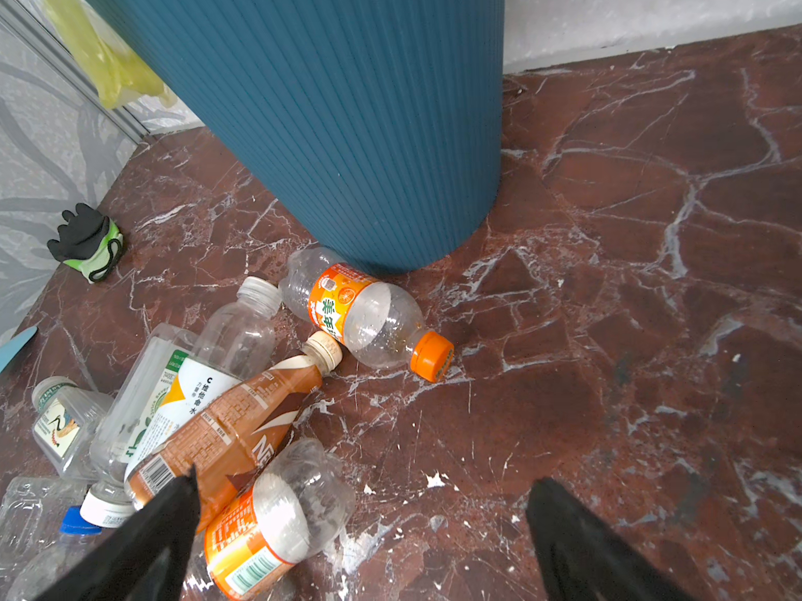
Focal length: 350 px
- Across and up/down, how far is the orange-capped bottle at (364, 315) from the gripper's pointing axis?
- 0.7 cm to the right, 4.1 cm down
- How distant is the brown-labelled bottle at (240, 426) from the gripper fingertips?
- approximately 16.5 cm
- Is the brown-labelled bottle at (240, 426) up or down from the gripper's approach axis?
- down
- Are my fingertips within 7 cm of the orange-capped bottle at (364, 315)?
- no
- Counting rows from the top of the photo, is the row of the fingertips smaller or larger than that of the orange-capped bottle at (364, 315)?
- larger
